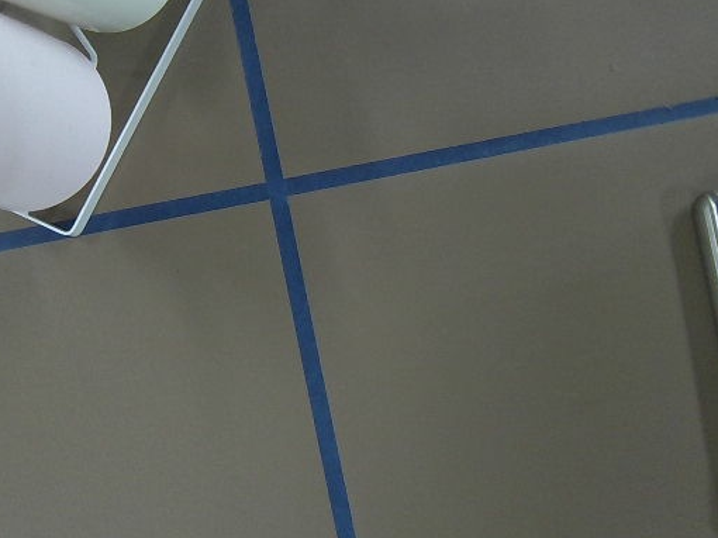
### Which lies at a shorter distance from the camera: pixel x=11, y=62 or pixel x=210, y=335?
Pixel x=11, y=62.

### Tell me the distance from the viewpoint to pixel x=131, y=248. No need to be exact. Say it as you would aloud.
Thirty-five centimetres.

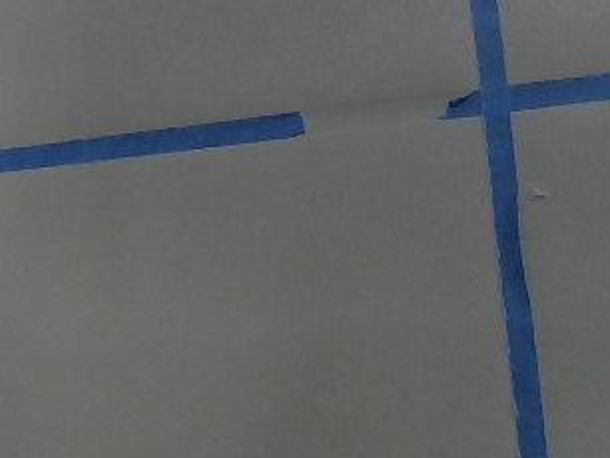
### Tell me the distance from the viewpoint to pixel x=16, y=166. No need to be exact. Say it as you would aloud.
Thirty-seven centimetres.

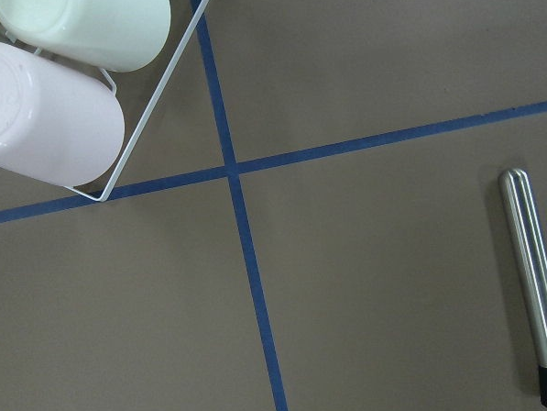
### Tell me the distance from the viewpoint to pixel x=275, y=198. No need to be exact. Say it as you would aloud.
Thirty-seven centimetres.

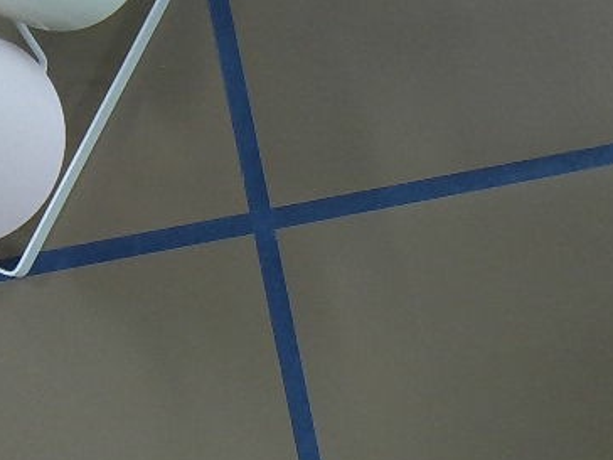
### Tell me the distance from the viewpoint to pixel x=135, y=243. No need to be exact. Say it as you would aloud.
Thirty-six centimetres.

